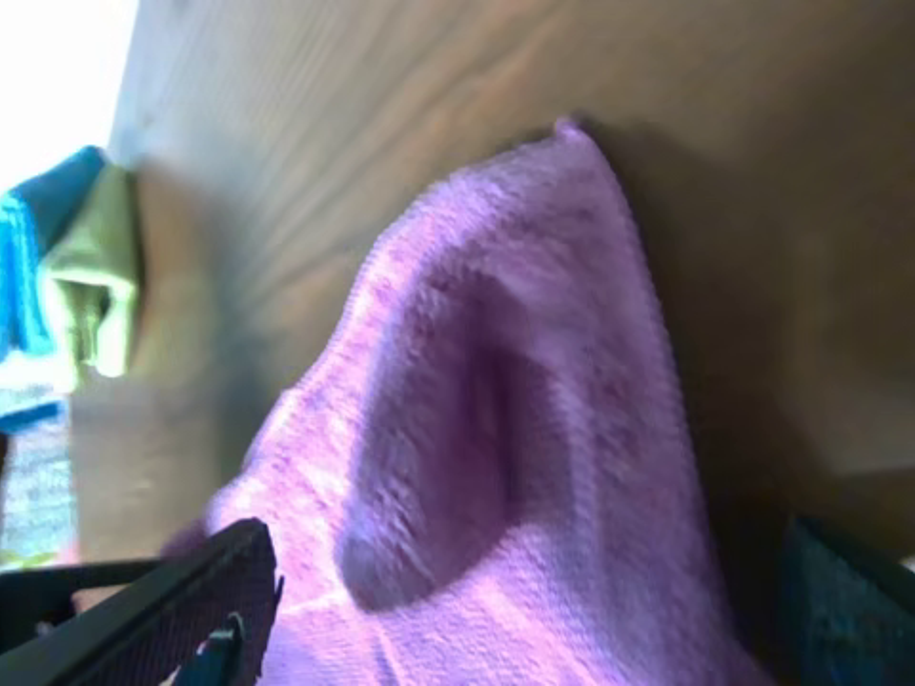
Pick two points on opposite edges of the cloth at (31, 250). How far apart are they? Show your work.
True size ≈ 14.4 cm
Edges: (1, 361), (54, 168)
Apparent size = √((54 - 1)² + (361 - 168)²) = 200 px
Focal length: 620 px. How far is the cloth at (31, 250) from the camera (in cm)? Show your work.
Depth = focal length × true size / apparent size = 620 × 14.4 / 200 = 44.6 cm
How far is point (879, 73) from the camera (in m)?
0.083
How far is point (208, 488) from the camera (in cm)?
33.5
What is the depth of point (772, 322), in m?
0.095
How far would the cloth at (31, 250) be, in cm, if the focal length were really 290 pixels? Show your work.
Depth = focal length × true size / apparent size = 290 × 14.4 / 200 = 20.9 cm
